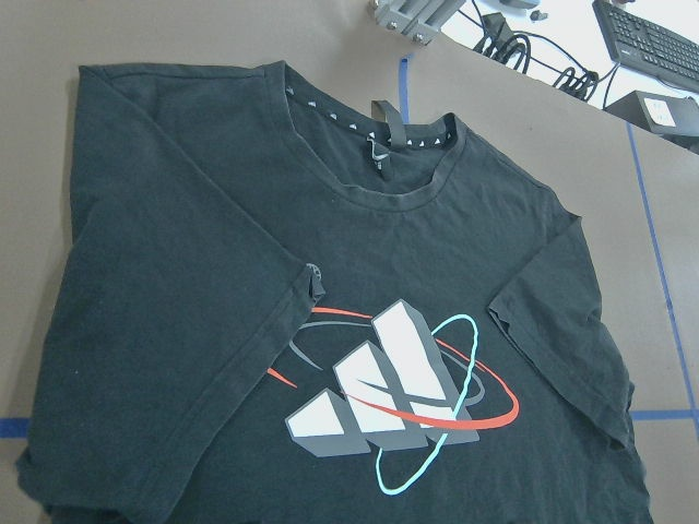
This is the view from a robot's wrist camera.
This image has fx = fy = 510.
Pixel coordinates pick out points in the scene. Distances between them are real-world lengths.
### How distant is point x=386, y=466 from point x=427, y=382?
7.4 centimeters

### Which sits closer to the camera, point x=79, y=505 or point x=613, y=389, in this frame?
Point x=79, y=505

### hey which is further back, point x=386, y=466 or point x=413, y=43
Point x=413, y=43

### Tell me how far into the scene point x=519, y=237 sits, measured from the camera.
51.6 centimeters

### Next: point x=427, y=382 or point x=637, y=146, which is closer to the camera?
Point x=427, y=382

